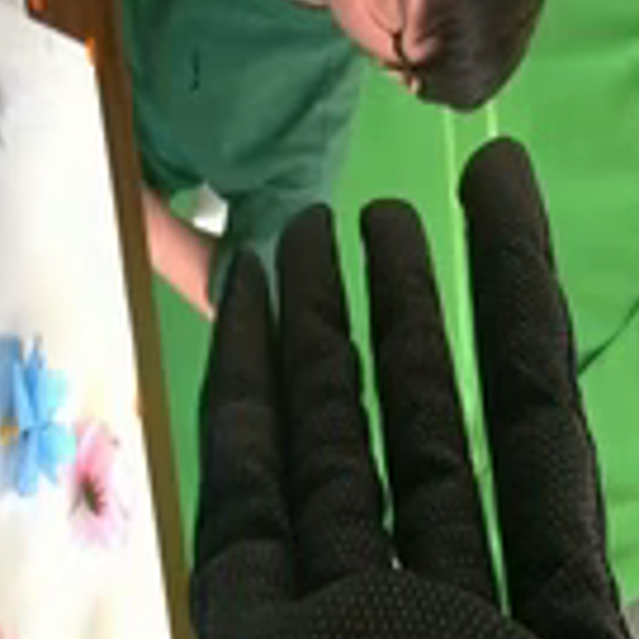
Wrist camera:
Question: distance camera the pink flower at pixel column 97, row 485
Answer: 349 mm

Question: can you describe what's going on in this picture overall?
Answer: a black dotted glove with its fingers pointing up fills much of the front of the view, with a bright green surface behind it. a person with dark hair in a dark green top is partly visible at the top. on the left there's a white surface with a brown edge and a couple of colourful flowers on it.

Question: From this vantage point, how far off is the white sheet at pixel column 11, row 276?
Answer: 309 mm

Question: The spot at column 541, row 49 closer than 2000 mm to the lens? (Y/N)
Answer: Y

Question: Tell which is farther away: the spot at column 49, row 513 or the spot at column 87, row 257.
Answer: the spot at column 87, row 257

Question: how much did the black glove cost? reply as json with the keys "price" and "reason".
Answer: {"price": null, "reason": "can't tell the price from a photo"}

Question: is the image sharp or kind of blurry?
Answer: it's pretty blurry and low-res, with soft edges all over.

